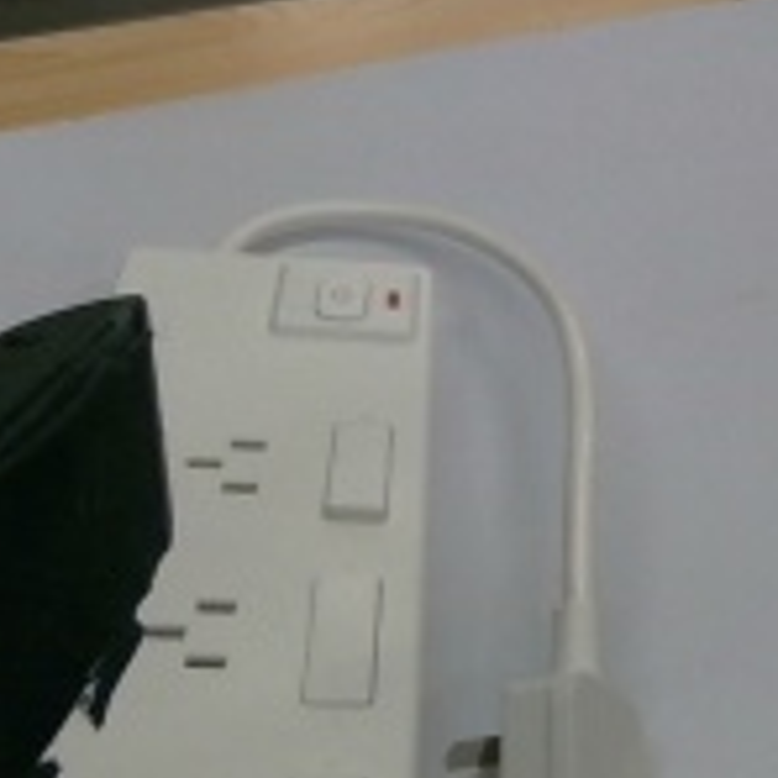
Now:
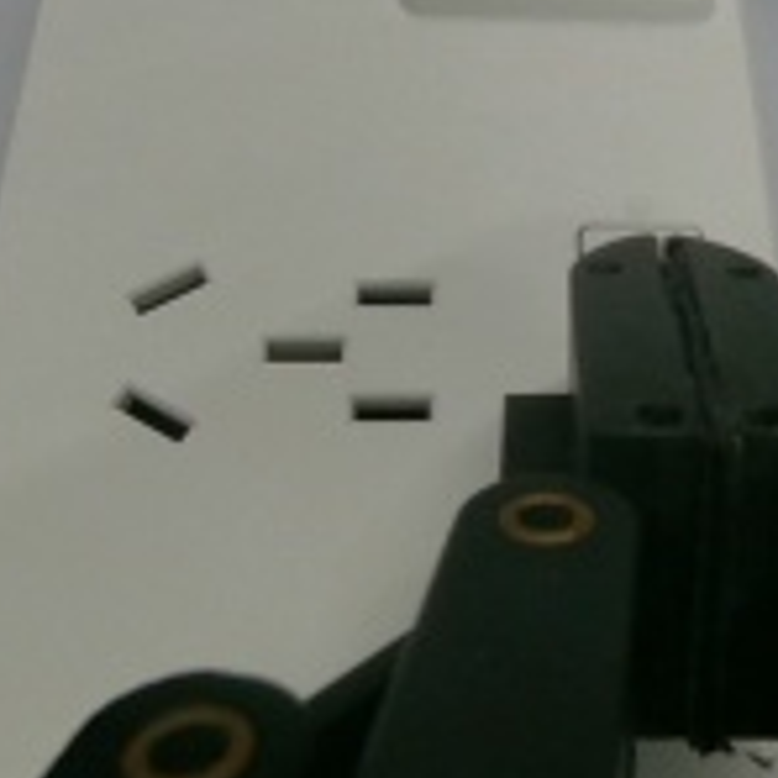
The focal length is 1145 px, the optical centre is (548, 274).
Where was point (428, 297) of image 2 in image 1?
[264, 446]
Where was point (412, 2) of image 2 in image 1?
[273, 330]
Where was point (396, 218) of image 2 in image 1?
[253, 415]
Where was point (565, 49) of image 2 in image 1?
[342, 353]
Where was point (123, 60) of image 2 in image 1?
hidden
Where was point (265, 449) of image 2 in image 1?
[180, 500]
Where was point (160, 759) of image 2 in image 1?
on the gripper
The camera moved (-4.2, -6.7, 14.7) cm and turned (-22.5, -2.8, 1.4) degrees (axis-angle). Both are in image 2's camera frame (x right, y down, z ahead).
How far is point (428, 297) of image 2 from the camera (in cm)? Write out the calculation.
Same point in image 1: (264, 446)
Lens distortion: small
Corrected for the turn = (264, 446) rotated by (22.5, 2.8, -1.4) degrees = (318, -4)
Shift in y = -4 − 297 = -301 px
Pixels from centre = -4 − 274 = -278 px
Depth = (focal length × move down − pixels from centre × move ahead) ÷ shift = (1145 × (-6.7) − (-278) × 14.7) ÷ (-301) = (-7671.5 − (-4086.6)) ÷ (-301) = -3584.9 ÷ (-301) = 11.9 cm
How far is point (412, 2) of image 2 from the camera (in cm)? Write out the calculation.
Same point in image 1: (273, 330)
Lens distortion: small
Corrected for the turn = (273, 330) rotated by (22.5, 2.8, -1.4) degrees = (314, -127)
Shift in y = -127 − 2 = -129 px
Pixels from centre = -127 − 274 = -401 px
Depth = (focal length × move down − pixels from centre × move ahead) ÷ shift = (1145 × (-6.7) − (-401) × 14.7) ÷ (-129) = (-7671.5 − (-5894.7)) ÷ (-129) = -1776.8 ÷ (-129) = 13.8 cm
